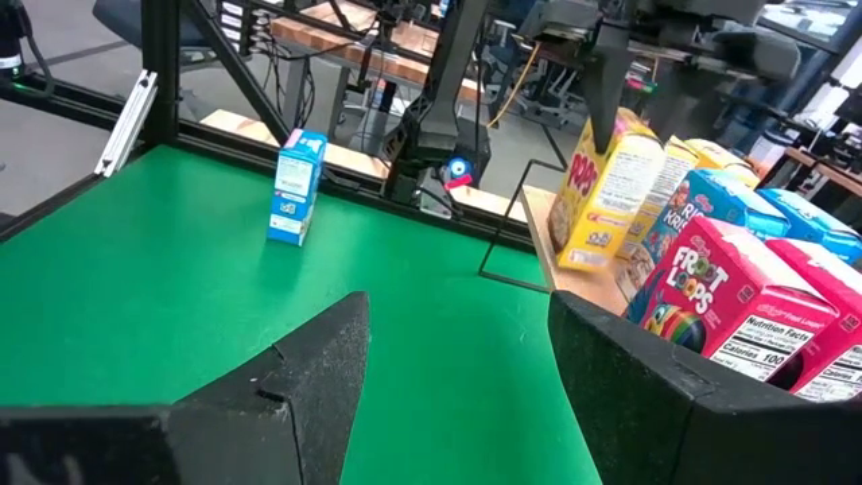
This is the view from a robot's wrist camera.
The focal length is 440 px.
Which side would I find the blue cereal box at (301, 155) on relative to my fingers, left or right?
left
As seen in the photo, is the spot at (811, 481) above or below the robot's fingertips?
below
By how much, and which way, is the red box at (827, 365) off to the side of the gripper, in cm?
right by 19.2
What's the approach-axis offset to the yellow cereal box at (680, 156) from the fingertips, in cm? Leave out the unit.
30.1
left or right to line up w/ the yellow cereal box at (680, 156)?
right
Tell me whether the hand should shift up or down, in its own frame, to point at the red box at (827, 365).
down
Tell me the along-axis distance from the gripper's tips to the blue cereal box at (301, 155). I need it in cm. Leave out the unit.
38.7
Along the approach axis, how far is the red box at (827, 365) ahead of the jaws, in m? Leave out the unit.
0.088
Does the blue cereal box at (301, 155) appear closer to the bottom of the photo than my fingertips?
no
